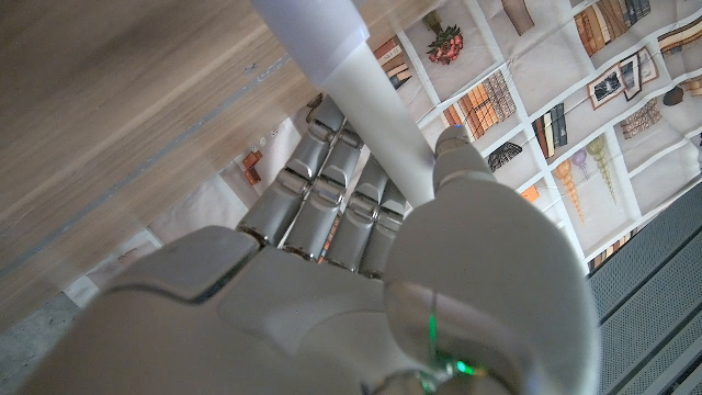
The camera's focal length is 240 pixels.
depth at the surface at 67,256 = 0.34 m
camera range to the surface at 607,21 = 0.62 m
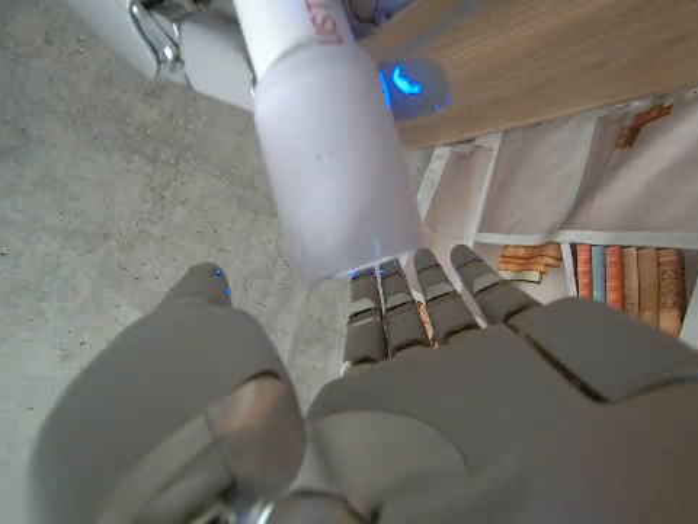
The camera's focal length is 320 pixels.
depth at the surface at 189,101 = 0.66 m
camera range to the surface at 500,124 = 0.63 m
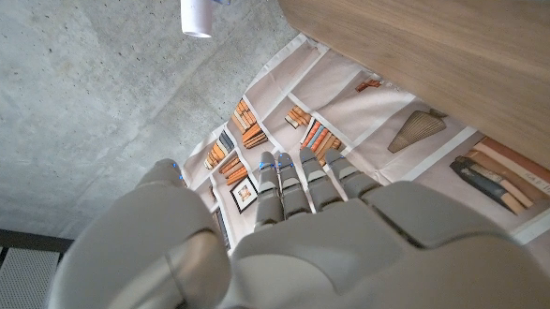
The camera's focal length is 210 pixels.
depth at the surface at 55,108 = 0.75 m
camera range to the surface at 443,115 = 0.49 m
